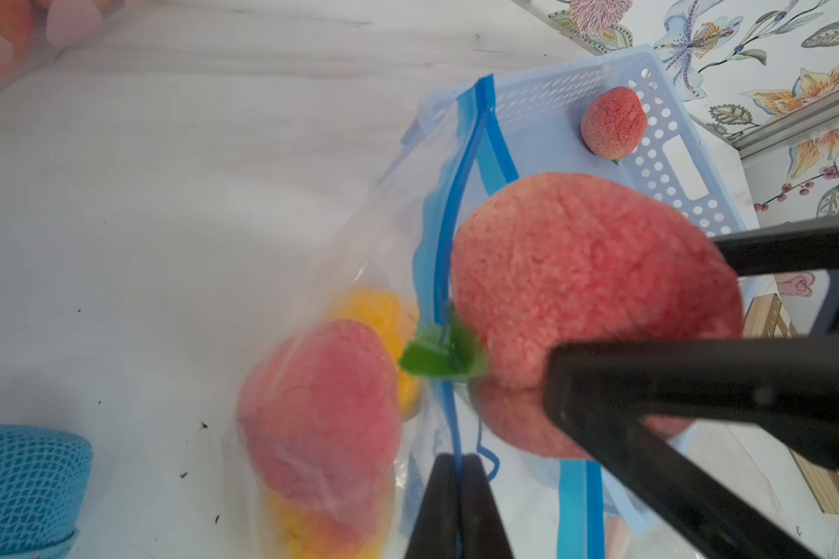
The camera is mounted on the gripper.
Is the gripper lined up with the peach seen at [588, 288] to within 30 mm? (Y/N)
N
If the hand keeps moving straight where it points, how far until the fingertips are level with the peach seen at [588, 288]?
16 mm
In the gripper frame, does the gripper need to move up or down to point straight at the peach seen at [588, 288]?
up
